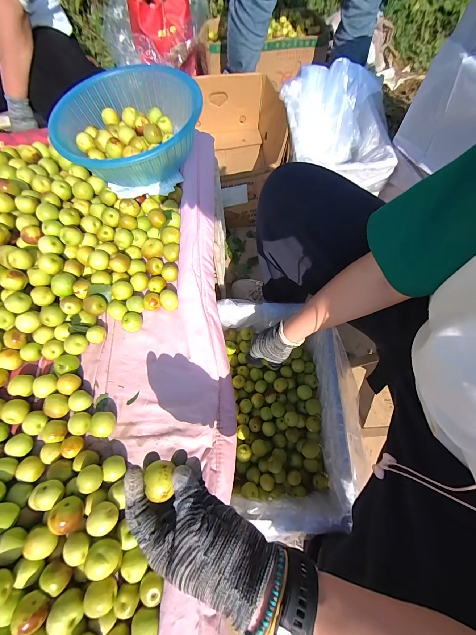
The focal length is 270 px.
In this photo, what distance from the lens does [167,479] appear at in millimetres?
247

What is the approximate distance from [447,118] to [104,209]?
791mm

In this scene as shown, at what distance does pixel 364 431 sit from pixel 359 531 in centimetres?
37.9

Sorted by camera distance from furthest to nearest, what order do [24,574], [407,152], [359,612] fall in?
[407,152] → [24,574] → [359,612]

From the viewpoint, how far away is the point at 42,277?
440 millimetres

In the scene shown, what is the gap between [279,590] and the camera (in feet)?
0.645

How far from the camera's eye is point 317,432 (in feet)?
1.906

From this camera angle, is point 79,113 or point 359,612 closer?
point 359,612

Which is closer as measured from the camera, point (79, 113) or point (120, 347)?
point (120, 347)

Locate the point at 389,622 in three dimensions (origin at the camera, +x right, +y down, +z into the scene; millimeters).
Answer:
(111, 224, 196)

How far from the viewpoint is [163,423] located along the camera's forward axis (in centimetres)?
40.4

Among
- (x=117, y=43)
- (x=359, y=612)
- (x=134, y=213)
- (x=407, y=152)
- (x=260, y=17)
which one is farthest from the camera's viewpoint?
(x=117, y=43)

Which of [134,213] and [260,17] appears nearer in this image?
[134,213]

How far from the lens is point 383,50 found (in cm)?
137.2

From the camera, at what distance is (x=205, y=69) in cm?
127.7

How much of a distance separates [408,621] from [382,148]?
40.71 inches

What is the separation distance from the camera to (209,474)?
368mm

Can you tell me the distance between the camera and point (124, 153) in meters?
0.500

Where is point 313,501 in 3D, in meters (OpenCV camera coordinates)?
(0.140, 0.339, 0.490)

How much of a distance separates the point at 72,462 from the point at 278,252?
43.7cm

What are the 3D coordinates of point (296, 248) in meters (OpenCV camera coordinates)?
(0.092, -0.109, 0.419)

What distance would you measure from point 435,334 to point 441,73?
74.3 cm

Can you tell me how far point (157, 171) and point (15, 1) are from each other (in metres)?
0.626
